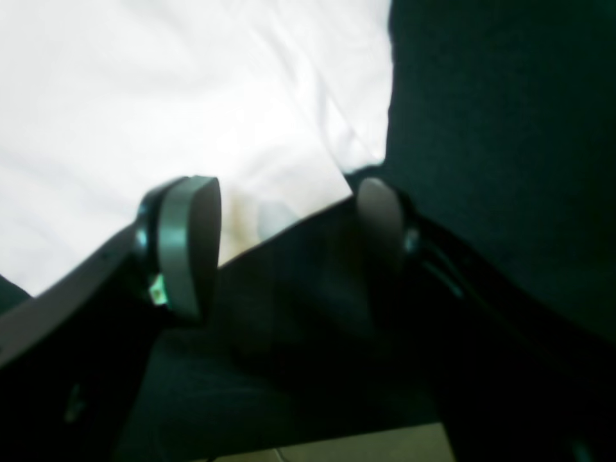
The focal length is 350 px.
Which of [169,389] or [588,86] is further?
[169,389]

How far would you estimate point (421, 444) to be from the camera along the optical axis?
18.0 centimetres

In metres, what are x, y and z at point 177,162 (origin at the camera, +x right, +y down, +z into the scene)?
(-0.066, -0.035, 0.173)

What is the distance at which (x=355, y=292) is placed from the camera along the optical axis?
17.1cm

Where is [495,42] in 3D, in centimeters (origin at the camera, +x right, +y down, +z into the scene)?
(7.6, -7.7, 14.7)

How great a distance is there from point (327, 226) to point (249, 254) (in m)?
0.04

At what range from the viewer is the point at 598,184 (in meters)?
0.15

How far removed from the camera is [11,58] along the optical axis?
0.17 m

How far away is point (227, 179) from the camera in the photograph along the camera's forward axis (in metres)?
0.17

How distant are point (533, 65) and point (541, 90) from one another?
0.01 metres

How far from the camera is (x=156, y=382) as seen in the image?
19.6cm

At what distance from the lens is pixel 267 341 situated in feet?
0.60

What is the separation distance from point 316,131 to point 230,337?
11.4 cm

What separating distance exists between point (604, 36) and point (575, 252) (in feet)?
0.28

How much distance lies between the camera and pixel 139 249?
0.253 feet

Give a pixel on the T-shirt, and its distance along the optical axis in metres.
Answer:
[99,115], 0.174 metres
